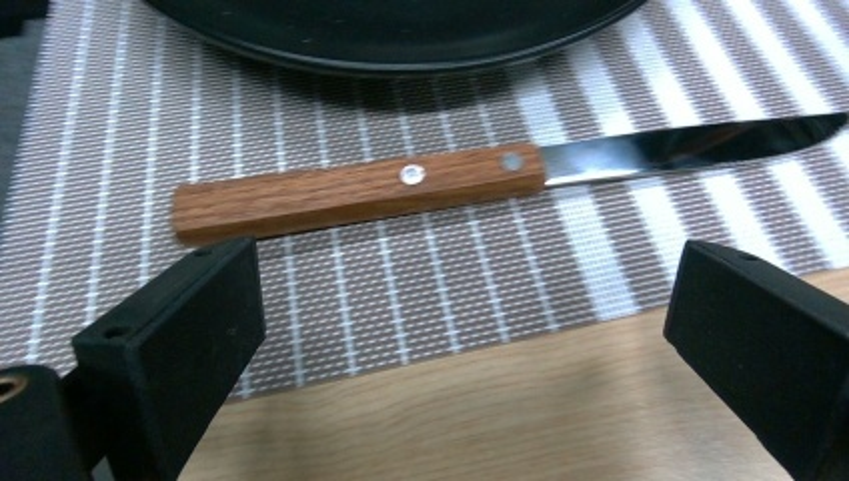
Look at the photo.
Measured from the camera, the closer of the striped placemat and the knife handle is the knife handle.
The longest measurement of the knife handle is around 96 mm.
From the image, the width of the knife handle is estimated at 15 mm.
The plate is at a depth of 129 mm.
